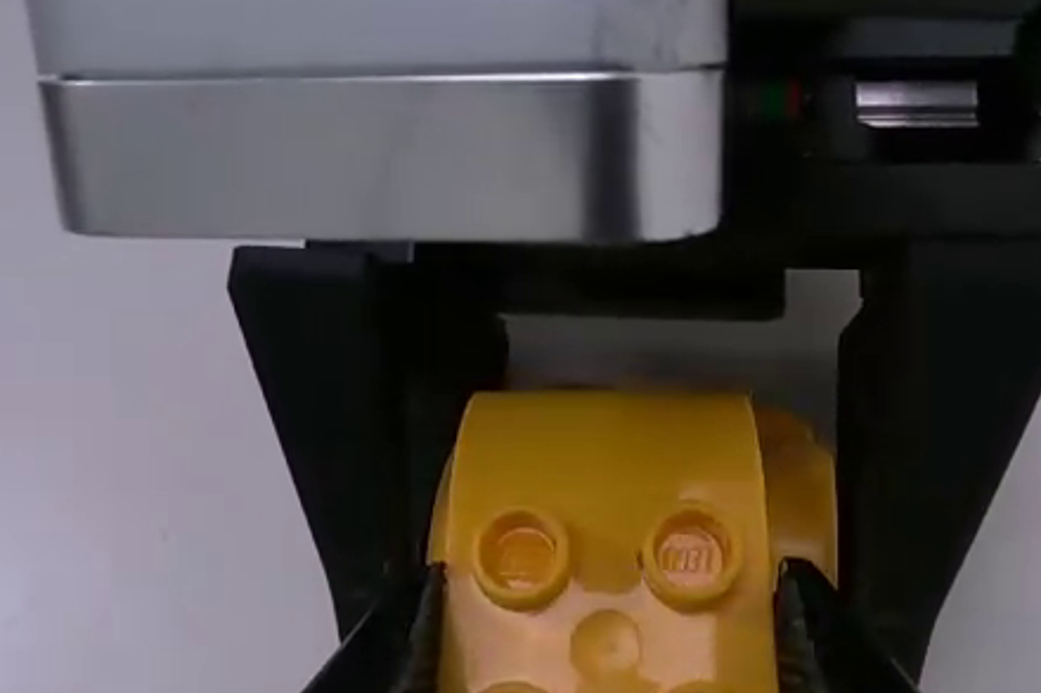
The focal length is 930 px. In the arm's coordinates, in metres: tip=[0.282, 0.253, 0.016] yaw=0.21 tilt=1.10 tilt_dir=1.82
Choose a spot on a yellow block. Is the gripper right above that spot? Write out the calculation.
Yellow block: at (604, 646)
Going straight down, the gripper lands at: (612, 618)
Error right in the picture ≈ 0.000 m
Error up in the picture ≈ -0.005 m
Picture right, in the arm's axes = (cos(yaw), sin(yaw)) = (cos(0.21), sin(0.21)) = (0.978, 0.208)
Picture up, in the arm's axes = (-sin(yaw), cos(yaw)) = (-0.208, 0.978)
Move = error right * picture right + error up * picture up = 0.000 * (0.978, 0.208) + (-0.005) * (-0.208, 0.978) = (0.001, -0.005) m
New position = tip + move = (0.282, 0.253) + (0.001, -0.005) = (0.283, 0.248) m
Distance to move = sqrt(0.001^2 + (-0.005)^2) = 0.005 m
Lined up (within 0.02 m)? 0.005 < 0.02, so yes
